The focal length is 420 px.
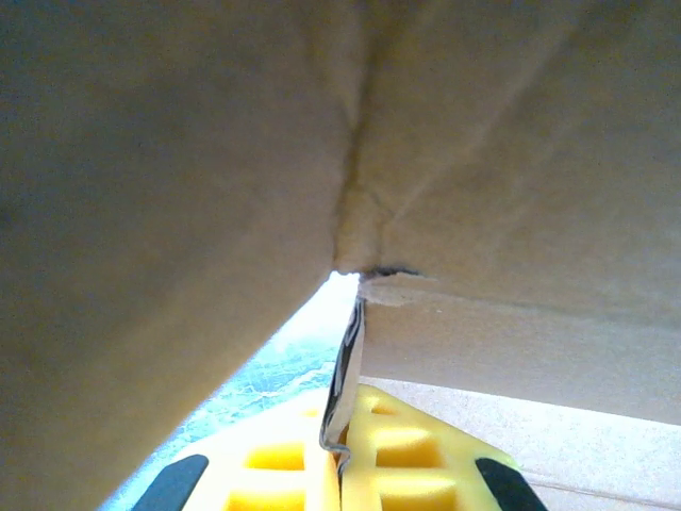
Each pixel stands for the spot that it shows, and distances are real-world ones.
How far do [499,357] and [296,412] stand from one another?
0.190ft

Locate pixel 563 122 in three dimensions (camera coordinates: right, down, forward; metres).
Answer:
(0.039, -0.023, 0.071)

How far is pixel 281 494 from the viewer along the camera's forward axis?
5.9 centimetres

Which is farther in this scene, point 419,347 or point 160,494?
point 419,347

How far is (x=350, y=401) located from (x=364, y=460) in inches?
0.42

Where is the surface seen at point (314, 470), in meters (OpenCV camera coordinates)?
(-0.003, 0.031, 0.061)

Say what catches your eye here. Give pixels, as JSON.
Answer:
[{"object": "box", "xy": [160, 213]}]

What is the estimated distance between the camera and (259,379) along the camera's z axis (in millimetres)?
246

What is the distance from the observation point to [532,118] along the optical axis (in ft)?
0.231

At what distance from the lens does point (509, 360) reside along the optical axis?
10.9 centimetres

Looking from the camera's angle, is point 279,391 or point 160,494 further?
point 279,391

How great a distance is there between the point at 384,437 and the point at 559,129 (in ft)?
0.199

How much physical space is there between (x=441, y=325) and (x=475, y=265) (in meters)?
0.020

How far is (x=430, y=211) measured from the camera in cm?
7.7

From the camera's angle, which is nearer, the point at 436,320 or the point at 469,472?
the point at 469,472

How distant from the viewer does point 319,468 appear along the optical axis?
0.061 metres

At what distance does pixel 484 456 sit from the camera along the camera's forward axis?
0.209ft

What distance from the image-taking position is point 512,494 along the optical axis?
0.180 ft
